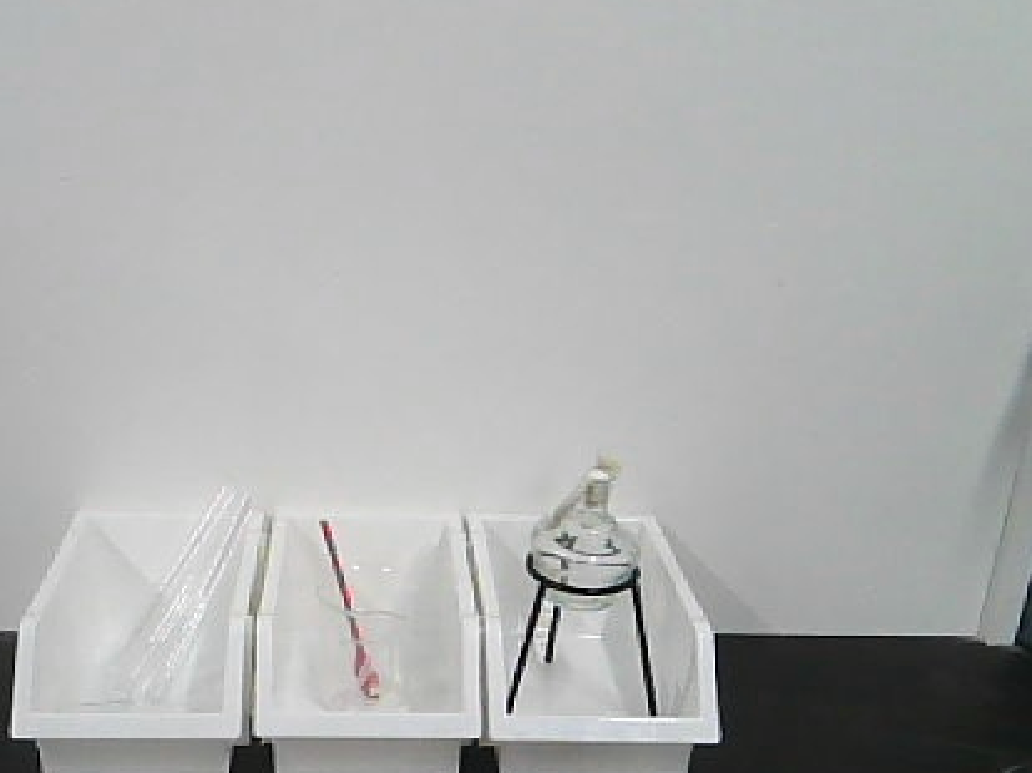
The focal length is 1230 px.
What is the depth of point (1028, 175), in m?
0.901
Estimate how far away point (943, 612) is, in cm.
104.8
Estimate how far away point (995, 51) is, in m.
0.861
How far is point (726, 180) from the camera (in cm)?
90.4
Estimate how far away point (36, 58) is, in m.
0.872
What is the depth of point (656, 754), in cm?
84.0
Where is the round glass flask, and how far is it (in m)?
(584, 557), 0.915 m
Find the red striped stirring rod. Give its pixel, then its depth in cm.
(370, 679), 96.3 cm
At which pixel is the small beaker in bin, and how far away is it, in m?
(340, 684), 0.971 m
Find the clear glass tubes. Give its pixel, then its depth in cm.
(188, 604), 99.5 cm
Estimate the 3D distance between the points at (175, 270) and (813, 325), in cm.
49.3
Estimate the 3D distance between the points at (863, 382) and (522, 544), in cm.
29.6
